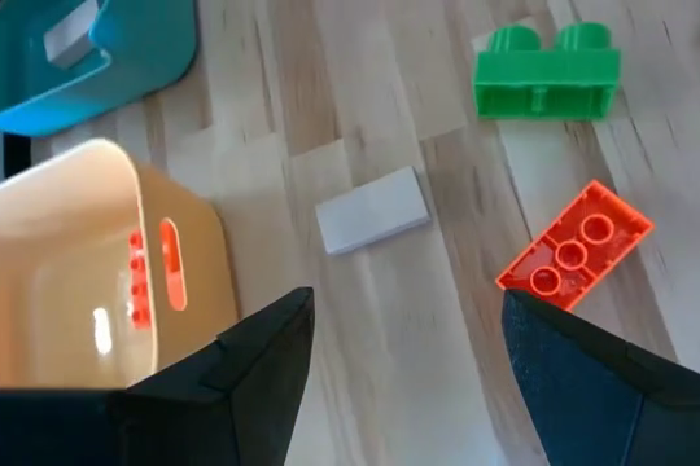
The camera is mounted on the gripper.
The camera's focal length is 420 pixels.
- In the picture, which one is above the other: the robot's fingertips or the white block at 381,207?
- The white block at 381,207.
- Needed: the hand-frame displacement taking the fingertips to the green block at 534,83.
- 0.062 metres right, 0.056 metres up, 0.110 metres forward.
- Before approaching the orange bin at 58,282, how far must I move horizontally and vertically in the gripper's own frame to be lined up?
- 0.249 metres left, 0.083 metres down.
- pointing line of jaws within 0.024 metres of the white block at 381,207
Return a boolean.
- True
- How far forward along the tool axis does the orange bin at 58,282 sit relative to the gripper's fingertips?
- 0.183 metres.
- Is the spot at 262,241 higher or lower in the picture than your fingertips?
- Higher.
